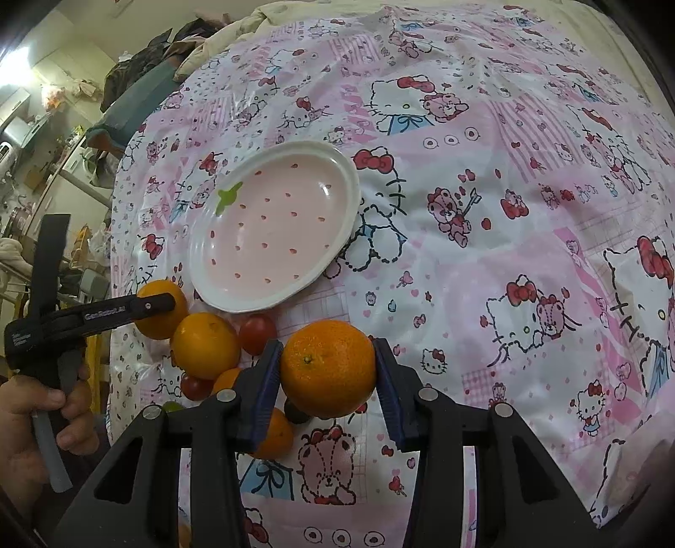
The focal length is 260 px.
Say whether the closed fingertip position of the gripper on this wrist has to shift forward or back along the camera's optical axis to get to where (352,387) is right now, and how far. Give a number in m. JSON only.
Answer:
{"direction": "back", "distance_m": 0.035}

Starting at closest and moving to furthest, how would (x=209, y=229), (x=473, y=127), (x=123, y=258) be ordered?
(x=473, y=127), (x=209, y=229), (x=123, y=258)

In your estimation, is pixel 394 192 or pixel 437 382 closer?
pixel 437 382

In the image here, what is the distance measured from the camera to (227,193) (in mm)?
291

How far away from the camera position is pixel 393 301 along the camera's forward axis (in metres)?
0.18

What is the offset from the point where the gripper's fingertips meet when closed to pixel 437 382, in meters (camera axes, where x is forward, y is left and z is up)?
(0.020, -0.070, -0.029)

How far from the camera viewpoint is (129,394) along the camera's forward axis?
231 mm

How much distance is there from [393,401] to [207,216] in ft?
0.95

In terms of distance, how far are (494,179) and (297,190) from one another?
0.20 metres

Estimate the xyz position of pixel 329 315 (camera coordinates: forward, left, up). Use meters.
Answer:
(0.198, -0.001, -0.026)

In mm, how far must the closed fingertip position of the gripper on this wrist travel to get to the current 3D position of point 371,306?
67

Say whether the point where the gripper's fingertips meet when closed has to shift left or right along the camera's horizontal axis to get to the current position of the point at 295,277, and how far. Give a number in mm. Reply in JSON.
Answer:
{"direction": "left", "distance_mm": 29}

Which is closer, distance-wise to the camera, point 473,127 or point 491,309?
point 491,309

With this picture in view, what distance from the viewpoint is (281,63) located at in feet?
1.30

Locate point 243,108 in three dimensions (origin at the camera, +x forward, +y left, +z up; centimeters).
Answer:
(39.0, 15.6, 32.1)

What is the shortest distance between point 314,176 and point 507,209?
19.3 cm

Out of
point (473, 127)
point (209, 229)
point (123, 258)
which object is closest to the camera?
point (473, 127)

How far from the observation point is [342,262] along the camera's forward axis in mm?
210

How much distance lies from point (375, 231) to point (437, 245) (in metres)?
0.05

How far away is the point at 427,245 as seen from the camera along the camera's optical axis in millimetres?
192

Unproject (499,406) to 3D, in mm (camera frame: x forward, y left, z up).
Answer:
(64, -56, -41)

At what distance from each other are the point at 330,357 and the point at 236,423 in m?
0.04

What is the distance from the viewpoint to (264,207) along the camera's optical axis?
281 millimetres

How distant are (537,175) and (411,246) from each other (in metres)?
0.14

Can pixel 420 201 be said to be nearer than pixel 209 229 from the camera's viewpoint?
Yes

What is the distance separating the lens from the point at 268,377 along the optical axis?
0.09 metres

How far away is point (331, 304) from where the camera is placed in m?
0.20
